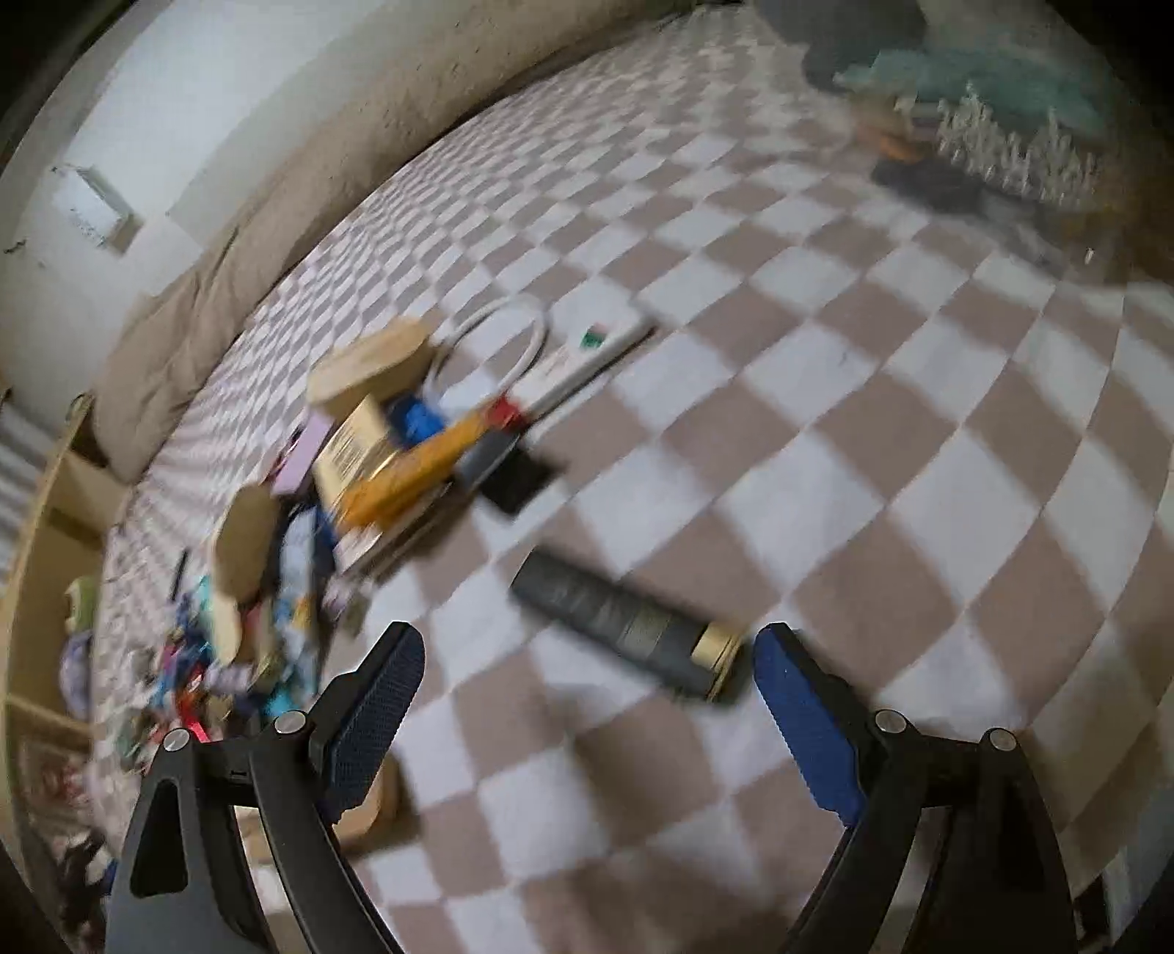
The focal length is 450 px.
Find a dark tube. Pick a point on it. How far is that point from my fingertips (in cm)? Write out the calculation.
Where the fingertips would meet: pixel (595, 629), depth ≈ 12.9 cm
Dark tube: pixel (624, 624), depth ≈ 12.4 cm
Forward = object depth − fingertip depth = 12.4 − 12.9 = -0.5 cm
Right of the fingertips ≈ 0.8 cm
Down from the fingertips ≈ -0.3 cm
Total distance = √(forward² + right² + down²) = √((-0.5)² + 0.8² + (-0.3)²) = 1.0 cm
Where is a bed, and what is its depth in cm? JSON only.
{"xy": [916, 456], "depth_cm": 11.2}
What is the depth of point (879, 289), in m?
0.145
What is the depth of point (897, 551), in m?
0.104
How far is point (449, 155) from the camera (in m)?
0.545
